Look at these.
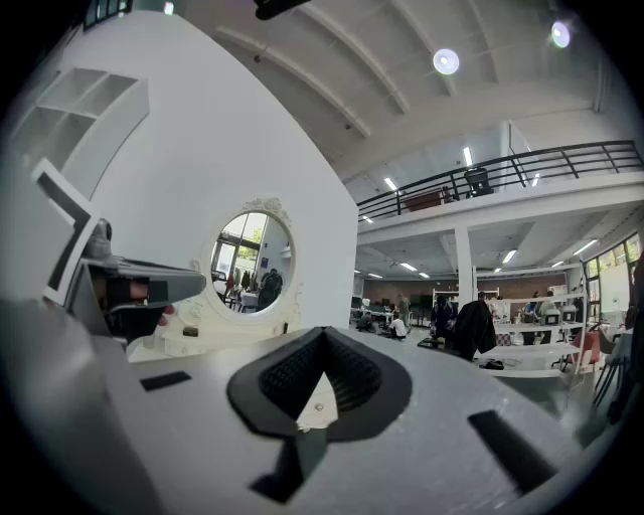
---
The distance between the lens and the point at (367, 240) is 3.74 m.
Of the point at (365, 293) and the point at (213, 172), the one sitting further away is the point at (365, 293).
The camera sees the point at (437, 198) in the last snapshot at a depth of 2.71 m.
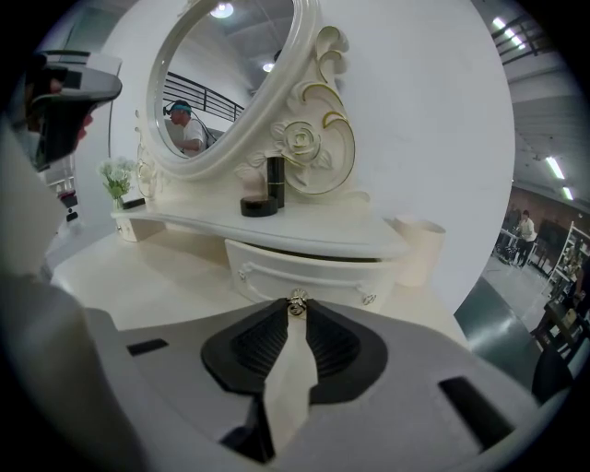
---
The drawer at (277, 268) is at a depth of 0.13 m.
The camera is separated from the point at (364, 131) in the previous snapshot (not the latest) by 3.79 m.
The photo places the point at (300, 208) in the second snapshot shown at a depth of 0.21 m.
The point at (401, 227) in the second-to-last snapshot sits 3.09 m from the camera.
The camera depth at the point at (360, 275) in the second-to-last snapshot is 6.15 m.
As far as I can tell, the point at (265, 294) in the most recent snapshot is 0.14 m from the camera.
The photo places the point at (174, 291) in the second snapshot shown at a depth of 0.15 m.
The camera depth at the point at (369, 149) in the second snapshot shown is 0.21 m.
